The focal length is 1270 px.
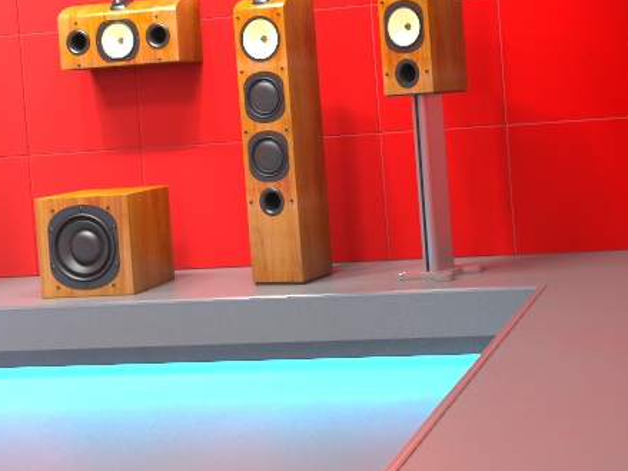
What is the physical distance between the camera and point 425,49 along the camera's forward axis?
4254mm

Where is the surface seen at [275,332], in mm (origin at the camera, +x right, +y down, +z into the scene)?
(-123, 320, 4314)

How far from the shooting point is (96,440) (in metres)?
3.67

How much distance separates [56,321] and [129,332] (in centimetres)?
27

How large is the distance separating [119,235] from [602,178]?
5.84 ft

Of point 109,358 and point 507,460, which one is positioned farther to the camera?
point 109,358

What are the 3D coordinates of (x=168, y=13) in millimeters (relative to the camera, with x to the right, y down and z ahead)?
(-557, -850, 4900)

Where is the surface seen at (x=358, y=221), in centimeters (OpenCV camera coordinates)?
(17, -6, 500)

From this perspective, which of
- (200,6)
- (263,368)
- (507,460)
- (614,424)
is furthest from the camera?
(200,6)

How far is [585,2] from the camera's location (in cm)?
463

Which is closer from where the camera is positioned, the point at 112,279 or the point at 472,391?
the point at 472,391

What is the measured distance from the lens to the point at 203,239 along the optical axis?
522cm

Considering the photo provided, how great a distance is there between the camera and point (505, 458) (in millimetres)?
2215

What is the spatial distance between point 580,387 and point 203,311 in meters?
1.95

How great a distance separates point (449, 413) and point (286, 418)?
3.91 feet

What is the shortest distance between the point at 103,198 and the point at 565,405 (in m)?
2.50

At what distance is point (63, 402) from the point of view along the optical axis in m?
4.18

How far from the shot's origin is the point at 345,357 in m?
4.46

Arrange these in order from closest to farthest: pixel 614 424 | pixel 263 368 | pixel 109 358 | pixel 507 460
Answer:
pixel 507 460 → pixel 614 424 → pixel 263 368 → pixel 109 358

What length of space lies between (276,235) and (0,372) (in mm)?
1115

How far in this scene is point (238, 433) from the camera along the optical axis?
359cm

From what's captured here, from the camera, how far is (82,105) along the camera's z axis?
209 inches

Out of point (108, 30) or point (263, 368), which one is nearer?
point (263, 368)
